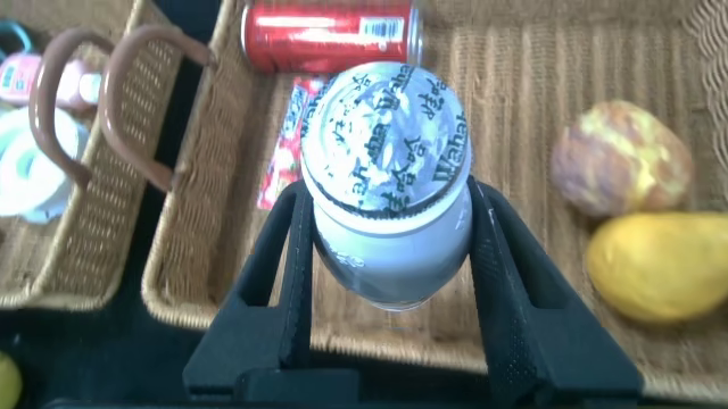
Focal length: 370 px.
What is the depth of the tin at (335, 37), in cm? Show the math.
Real span ≈ 15.2 cm
Opposite edges: (241, 39), (422, 36)
Span in pixels = √((422 - 241)² + (39 - 36)²) = 181 px
Distance = focal length × real span / span in pixels = 370 × 15.2 / 181 = 31.1 cm
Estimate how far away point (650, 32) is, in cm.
31.4
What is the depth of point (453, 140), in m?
0.079
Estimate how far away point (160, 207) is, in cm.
34.3
